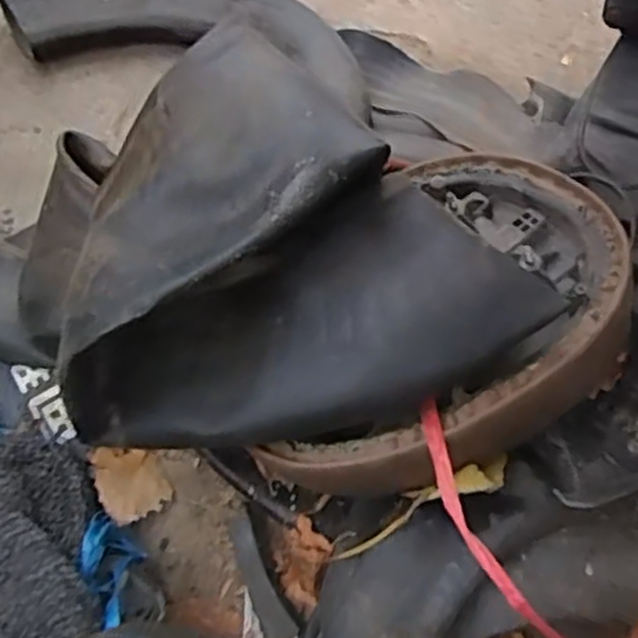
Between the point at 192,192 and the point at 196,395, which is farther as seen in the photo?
the point at 196,395

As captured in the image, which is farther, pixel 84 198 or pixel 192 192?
pixel 84 198

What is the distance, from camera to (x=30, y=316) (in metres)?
0.561

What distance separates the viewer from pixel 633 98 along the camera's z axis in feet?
2.021

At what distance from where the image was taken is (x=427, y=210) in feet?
1.455

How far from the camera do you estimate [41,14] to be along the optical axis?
756 mm

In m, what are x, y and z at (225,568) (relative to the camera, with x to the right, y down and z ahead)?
(-0.061, 0.170, 0.535)

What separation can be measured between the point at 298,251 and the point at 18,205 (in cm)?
34.2

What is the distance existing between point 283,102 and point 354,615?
0.294 meters

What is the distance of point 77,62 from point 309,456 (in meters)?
0.486

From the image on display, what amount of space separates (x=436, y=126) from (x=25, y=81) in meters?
0.381

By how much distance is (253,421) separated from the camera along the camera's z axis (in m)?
0.456

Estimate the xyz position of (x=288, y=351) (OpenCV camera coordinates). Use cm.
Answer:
(-1.6, 1.9, 45.2)

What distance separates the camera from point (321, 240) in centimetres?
45.8

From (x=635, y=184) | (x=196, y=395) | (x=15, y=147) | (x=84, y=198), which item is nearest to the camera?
(x=196, y=395)

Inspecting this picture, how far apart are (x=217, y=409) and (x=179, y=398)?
2.5 cm

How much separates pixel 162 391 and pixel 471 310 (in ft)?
0.618

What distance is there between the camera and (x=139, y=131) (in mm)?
464

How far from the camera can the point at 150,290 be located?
1.349 feet

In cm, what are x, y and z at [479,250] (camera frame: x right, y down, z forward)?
(9.2, -3.9, 43.3)

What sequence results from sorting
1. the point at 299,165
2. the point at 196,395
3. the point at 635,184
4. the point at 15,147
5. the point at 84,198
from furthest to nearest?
1. the point at 15,147
2. the point at 635,184
3. the point at 84,198
4. the point at 196,395
5. the point at 299,165

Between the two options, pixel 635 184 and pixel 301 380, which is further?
pixel 635 184

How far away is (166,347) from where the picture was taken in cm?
47.4
